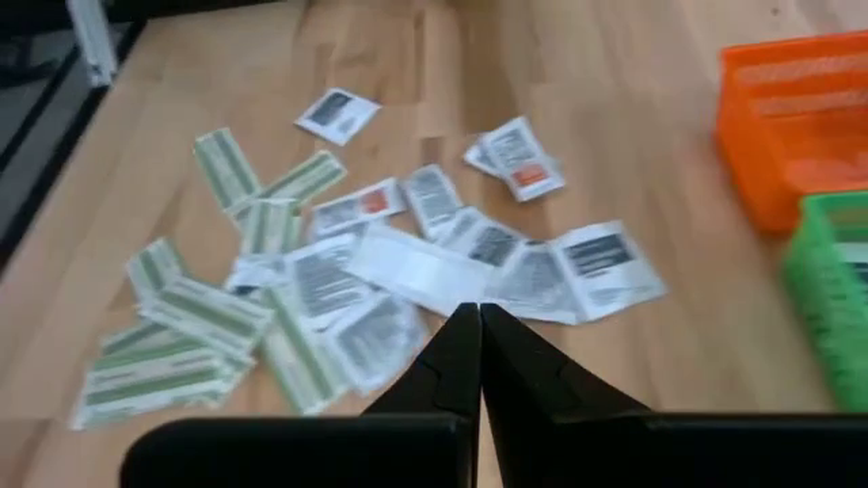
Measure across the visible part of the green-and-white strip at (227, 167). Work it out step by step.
True size ~ 3.4 cm
Edge pixels: (207, 179), (245, 158)
Size in the image = sqrt((245 - 207)**2 + (179 - 158)**2) = 43 px
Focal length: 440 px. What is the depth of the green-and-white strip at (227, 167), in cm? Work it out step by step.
Depth = focal length * true size / size in the image = 440 * 3.4 / 43 = 34.8 cm
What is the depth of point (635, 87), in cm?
33.7
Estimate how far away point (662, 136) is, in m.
0.310
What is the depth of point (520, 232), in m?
0.286
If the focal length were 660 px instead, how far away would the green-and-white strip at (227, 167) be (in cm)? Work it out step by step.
Depth = focal length * true size / size in the image = 660 * 3.4 / 43 = 52.2 cm
